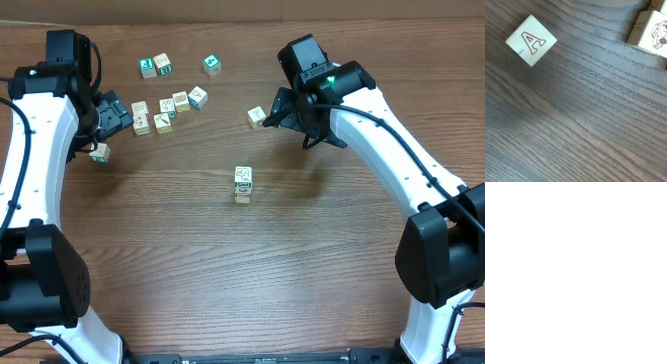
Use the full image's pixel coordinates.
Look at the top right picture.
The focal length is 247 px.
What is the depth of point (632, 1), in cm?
21.7
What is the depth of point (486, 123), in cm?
23.8
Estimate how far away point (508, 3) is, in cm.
21.7
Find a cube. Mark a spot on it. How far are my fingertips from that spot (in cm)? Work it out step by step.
Where the fingertips would meet: pixel (540, 161), depth ≈ 9.5 cm
Cube: pixel (532, 40), depth ≈ 19.3 cm
Ahead = object depth − fingertip depth = 19.3 − 9.5 = 9.8 cm
Right of the fingertips ≈ -0.7 cm
Down from the fingertips ≈ -6.0 cm
Distance = √(ahead² + right² + down²) = √(9.8² + (-0.7)² + (-6.0)²) = 11.5 cm
